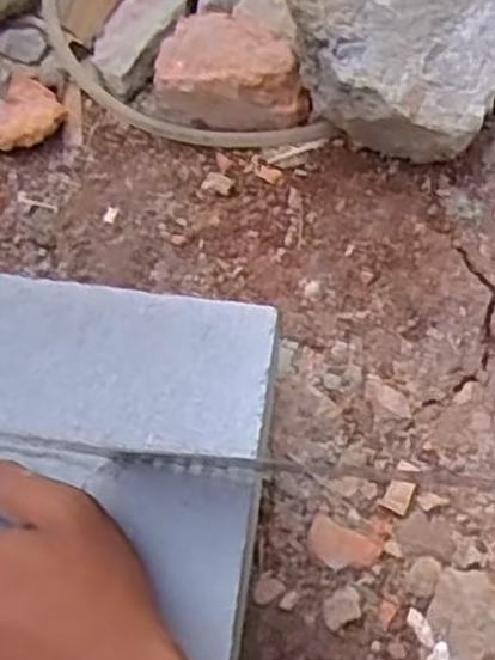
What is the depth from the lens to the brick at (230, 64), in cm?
58.2
